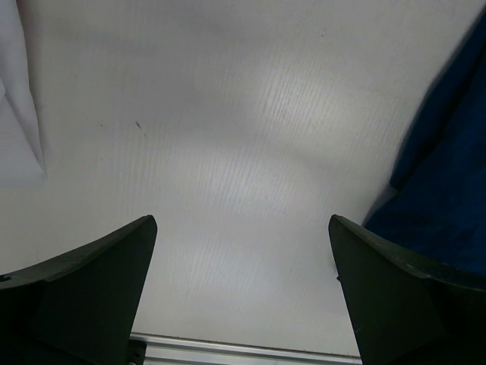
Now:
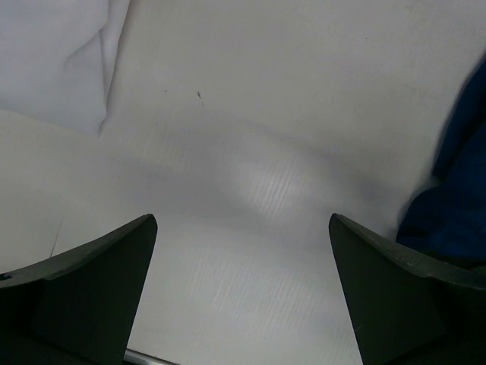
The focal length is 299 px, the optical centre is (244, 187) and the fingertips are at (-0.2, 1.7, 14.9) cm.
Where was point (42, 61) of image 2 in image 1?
out of view
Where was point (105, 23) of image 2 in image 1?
[4, 89]
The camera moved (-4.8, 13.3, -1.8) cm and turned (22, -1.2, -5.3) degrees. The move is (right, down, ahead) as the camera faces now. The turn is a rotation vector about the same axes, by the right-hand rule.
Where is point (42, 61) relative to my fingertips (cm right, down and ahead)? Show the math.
Match in image 1: out of view, so can't triangulate
Estimated depth: about 23.0 cm
Right of the camera: about -15.8 cm
Down from the camera: about -9.8 cm
Offset = (right, down, depth) - fingertips = (-15.8, -9.8, 23.0) - (-0.2, 1.7, 14.9) = (-15.6, -11.5, 8.1) cm
If I closed now, would that point be between the fingertips? no
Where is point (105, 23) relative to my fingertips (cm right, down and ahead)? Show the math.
Match in image 1: (4, 89)
Lens distortion: small
Corrected for the turn = (4, 89) rotated by (-22, 1.2, 5.3) degrees = (32, 188)
Parallax in y = 188 - 23 = 165 px
Pixels from centre = 188 - 187 = 1 px
Depth = (focal length * move down - pixels from centre * move ahead) / parallax = (299 * 13.3 - 1 * (-1.8)) / 165 = (3976.7 - (-1.8)) / 165 = 3978.5 / 165 = 24.1 cm
Right of the camera: about -11.4 cm
Down from the camera: about -13.4 cm
Offset = (right, down, depth) - fingertips = (-11.4, -13.4, 24.1) - (-0.2, 1.7, 14.9) = (-11.2, -15.1, 9.2) cm
If I closed now, would that point be between the fingertips? no
